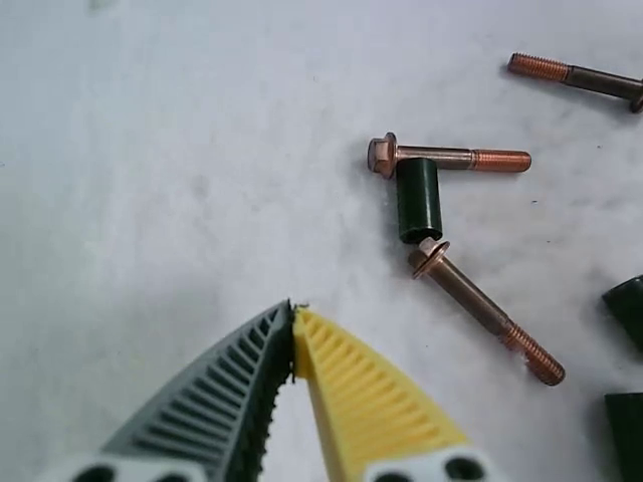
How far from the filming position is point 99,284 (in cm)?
18.0

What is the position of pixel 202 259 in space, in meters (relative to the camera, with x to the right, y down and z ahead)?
(-0.050, 0.008, 0.187)

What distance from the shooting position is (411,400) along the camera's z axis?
0.094m

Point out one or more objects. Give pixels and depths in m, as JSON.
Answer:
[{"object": "bench", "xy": [150, 151], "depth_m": 0.206}, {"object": "sleeve", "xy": [419, 200], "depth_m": 0.188}]

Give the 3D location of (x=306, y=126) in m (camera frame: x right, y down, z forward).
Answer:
(-0.008, -0.055, 0.215)

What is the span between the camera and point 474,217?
200mm

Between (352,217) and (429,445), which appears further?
(352,217)

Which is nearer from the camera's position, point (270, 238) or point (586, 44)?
point (270, 238)

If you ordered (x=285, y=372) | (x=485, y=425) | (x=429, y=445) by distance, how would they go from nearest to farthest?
(x=429, y=445) < (x=285, y=372) < (x=485, y=425)

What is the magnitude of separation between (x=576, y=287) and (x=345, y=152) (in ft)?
0.377

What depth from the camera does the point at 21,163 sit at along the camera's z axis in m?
0.201

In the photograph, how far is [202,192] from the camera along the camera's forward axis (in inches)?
7.84

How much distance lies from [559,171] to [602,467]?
124mm

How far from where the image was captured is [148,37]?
233 mm

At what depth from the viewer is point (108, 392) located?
0.541 feet

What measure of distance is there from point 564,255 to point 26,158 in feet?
0.786

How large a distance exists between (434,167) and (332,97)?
0.063 m

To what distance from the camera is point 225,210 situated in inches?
7.72
